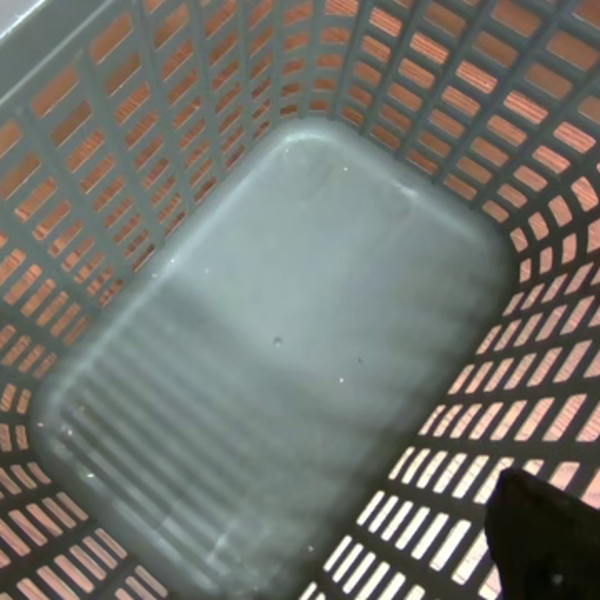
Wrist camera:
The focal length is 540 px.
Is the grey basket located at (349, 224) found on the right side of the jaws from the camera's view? yes
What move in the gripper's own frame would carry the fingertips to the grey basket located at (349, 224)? 9.0 centimetres to the right; 4.7 centimetres down; 29.7 centimetres forward
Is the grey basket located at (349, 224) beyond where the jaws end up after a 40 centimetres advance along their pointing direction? no
